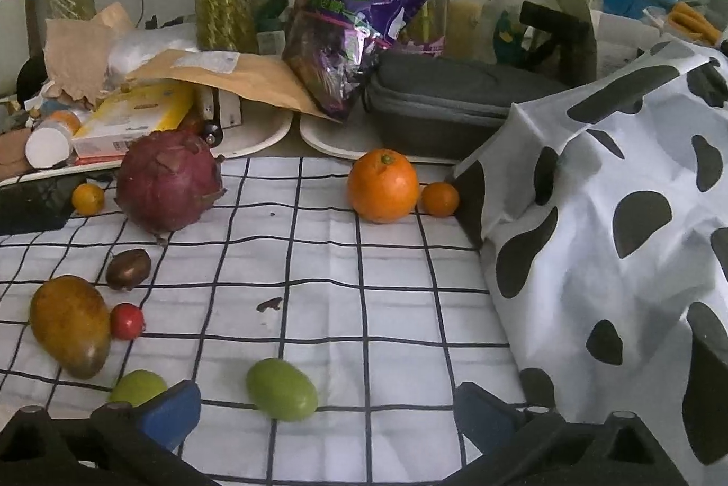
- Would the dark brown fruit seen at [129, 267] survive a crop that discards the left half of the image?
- No
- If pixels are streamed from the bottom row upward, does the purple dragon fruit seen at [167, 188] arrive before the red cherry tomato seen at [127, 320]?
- No
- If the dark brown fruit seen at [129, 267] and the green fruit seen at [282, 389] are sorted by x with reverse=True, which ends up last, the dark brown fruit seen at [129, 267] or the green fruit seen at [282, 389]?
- The dark brown fruit
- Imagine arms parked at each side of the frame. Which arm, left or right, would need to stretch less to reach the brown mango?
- Left
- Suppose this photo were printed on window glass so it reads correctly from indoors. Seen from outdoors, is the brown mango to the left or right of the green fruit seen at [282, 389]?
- Right
